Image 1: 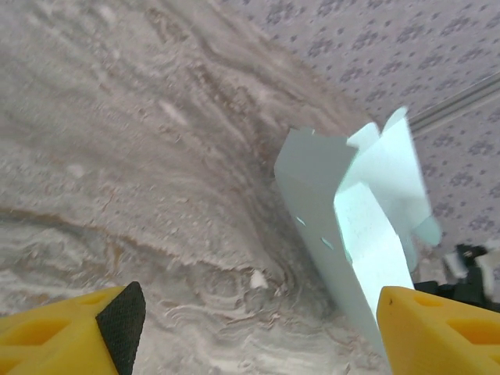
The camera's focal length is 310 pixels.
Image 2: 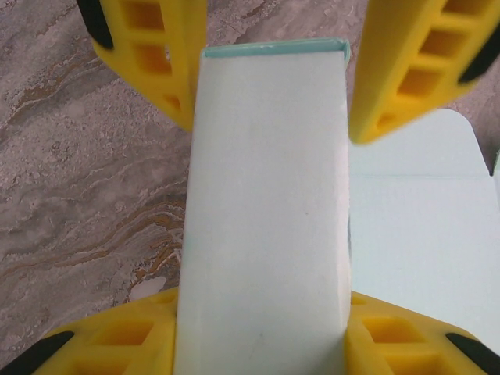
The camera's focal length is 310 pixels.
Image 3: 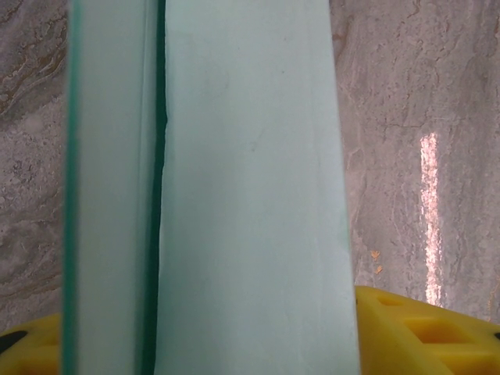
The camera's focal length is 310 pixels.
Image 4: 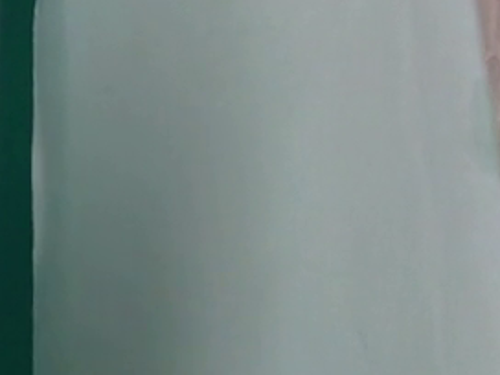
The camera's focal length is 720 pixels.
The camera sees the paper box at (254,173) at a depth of 0.060 meters.
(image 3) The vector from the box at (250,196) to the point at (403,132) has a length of 0.142 meters.
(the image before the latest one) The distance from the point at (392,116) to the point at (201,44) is 0.140 meters.
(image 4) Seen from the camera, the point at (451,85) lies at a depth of 0.063 meters.
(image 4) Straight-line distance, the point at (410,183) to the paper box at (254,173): 0.013 meters.
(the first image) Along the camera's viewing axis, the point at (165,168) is 0.267 meters out.
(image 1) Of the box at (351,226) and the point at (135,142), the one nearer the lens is the box at (351,226).
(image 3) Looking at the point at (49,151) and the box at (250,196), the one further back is the point at (49,151).
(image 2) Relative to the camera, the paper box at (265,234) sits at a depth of 0.069 meters.
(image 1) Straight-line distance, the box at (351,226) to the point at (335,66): 0.519 meters.
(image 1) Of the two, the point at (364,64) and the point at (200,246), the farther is the point at (364,64).
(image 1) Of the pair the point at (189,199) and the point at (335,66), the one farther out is the point at (335,66).
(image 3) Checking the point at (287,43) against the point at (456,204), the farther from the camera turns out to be the point at (456,204).
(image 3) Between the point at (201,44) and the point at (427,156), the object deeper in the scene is the point at (427,156).
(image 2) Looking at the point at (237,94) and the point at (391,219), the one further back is the point at (391,219).
